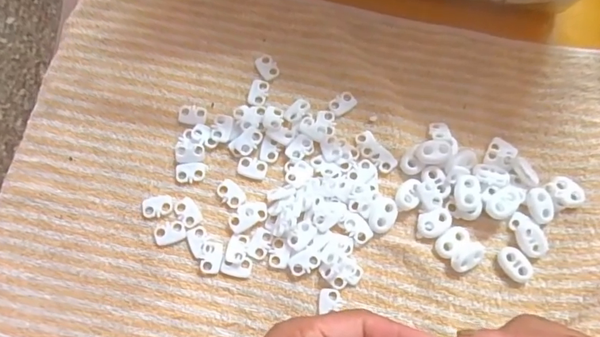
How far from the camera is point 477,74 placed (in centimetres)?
31.6

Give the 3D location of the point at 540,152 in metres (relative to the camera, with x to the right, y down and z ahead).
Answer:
(0.159, -0.010, 0.299)

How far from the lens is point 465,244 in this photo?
0.902 ft

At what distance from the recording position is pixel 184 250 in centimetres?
27.5

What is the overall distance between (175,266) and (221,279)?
0.095 feet

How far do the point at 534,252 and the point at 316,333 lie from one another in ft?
0.49

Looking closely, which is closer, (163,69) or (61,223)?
(61,223)

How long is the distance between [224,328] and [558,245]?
0.696 ft

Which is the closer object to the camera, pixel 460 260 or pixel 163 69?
pixel 460 260

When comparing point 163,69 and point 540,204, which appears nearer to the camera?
point 540,204

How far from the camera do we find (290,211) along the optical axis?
0.27 metres

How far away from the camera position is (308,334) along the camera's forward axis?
0.22 m

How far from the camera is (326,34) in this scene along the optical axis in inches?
12.54

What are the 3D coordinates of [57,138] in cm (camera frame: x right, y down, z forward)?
(-15.7, -2.0, 29.4)

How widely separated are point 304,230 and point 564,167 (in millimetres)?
176

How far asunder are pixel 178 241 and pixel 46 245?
79 millimetres

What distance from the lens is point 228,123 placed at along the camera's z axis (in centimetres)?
29.4

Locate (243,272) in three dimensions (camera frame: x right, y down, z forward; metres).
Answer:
(-0.034, 0.063, 0.272)

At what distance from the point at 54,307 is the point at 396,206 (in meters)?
0.21

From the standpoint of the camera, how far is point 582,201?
0.28 m

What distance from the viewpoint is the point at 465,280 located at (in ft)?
0.91
